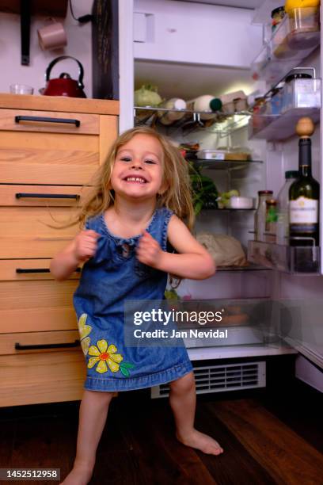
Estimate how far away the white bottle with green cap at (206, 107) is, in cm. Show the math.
Edge pixels: (187, 107), (222, 107)
Physical span ~ 13.4 cm
Span in pixels = 222 - 187 = 35 px
Focal length ~ 420 px
Depth = focal length * physical span / span in pixels = 420 * 13.4 / 35 = 160.8 cm
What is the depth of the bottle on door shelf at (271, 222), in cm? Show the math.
Edge pixels: (272, 198), (271, 241)
Physical span ~ 14.9 cm
Span in pixels = sqrt((272 - 271)**2 + (241 - 198)**2) = 43 px
Depth = focal length * physical span / span in pixels = 420 * 14.9 / 43 = 145.5 cm
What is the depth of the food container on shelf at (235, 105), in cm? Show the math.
Edge pixels: (222, 108), (247, 104)
Physical span ~ 9.8 cm
Span in pixels = sqrt((247 - 222)**2 + (108 - 104)**2) = 25 px
Depth = focal length * physical span / span in pixels = 420 * 9.8 / 25 = 164.6 cm
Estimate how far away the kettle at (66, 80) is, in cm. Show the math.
Edge pixels: (42, 93), (85, 93)
Physical span ~ 15.1 cm
Span in pixels = 85 - 42 = 43 px
Depth = focal length * physical span / span in pixels = 420 * 15.1 / 43 = 147.5 cm
